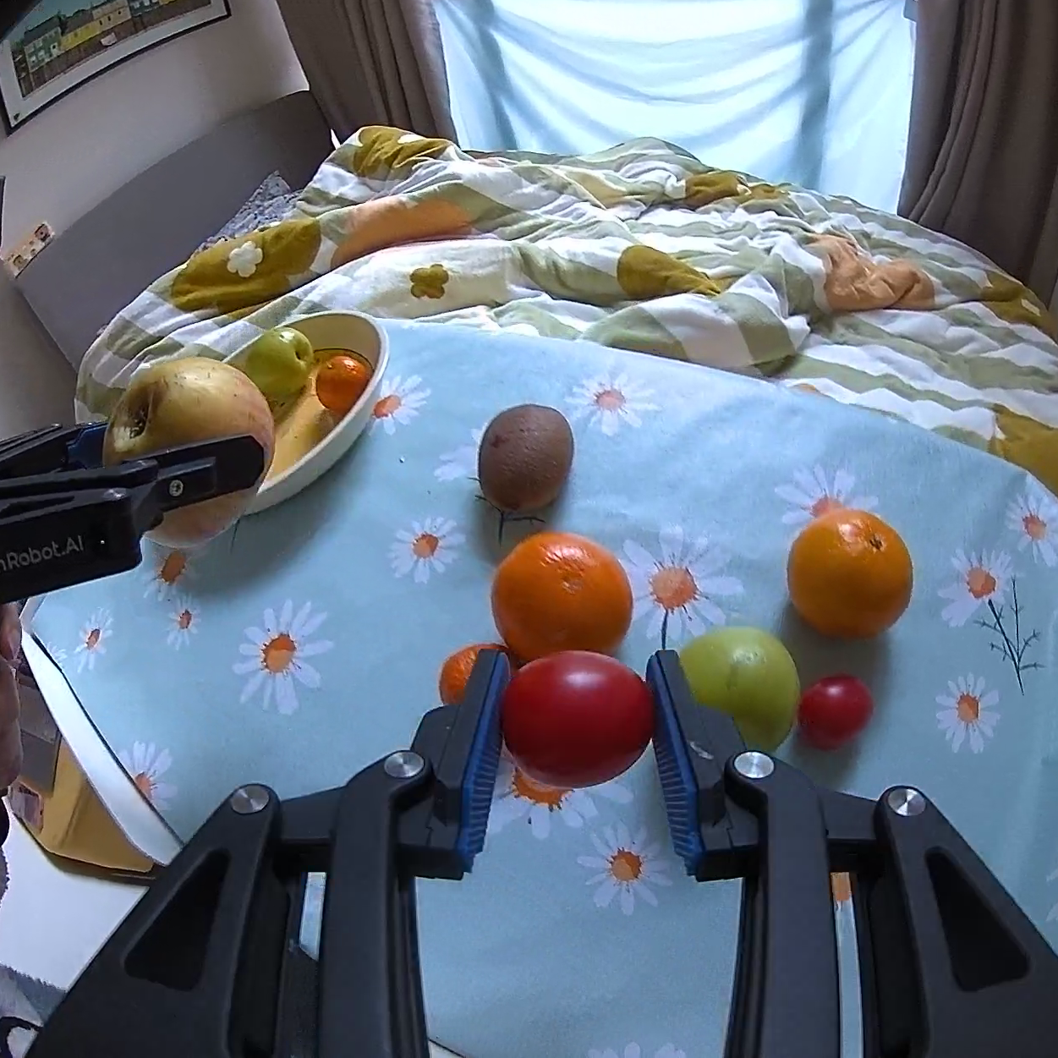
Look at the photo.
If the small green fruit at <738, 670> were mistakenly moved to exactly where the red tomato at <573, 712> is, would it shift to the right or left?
left
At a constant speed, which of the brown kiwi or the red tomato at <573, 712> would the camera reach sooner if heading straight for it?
the red tomato
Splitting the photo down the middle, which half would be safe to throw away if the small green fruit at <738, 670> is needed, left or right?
left
